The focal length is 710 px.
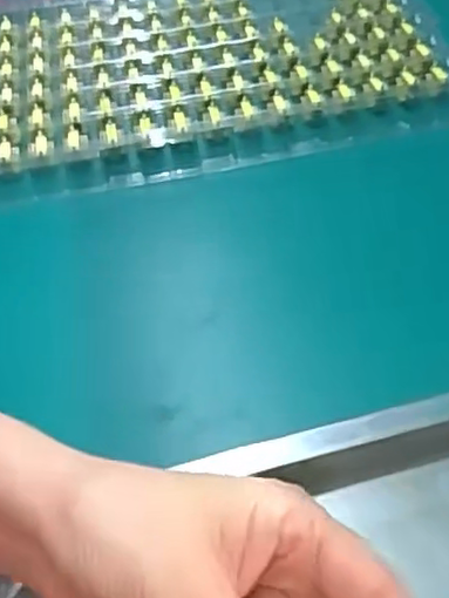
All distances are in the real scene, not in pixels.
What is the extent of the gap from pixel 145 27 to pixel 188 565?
1.353 ft

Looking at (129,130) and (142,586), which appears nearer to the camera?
(142,586)

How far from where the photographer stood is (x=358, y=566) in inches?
8.81

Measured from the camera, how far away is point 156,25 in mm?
520

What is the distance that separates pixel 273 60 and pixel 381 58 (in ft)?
0.248

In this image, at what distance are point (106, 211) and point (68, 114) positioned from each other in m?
0.074

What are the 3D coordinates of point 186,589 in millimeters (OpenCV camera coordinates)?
(-10, 81, 216)

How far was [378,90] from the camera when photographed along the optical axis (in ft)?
1.493

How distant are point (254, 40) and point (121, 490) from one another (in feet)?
1.174

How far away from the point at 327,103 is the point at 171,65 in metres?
0.116

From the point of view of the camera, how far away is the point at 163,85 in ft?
1.567

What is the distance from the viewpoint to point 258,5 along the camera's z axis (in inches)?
20.82

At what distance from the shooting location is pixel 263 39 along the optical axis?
0.495 meters

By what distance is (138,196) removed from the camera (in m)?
0.445

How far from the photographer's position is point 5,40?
1.682ft

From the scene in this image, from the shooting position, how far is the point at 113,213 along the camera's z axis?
1.465ft

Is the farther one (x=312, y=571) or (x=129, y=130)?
(x=129, y=130)

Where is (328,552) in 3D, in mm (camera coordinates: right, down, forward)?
(32, 76, 227)

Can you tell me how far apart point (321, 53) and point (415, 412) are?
0.912ft

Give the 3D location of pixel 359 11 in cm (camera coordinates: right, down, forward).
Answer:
(10.1, -21.5, 50.4)
